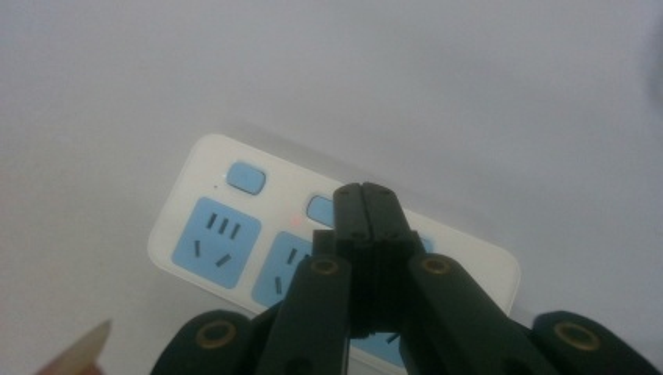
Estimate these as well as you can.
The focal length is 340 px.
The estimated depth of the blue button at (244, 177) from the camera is 16.2 cm.
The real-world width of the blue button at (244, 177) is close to 1.8 cm.
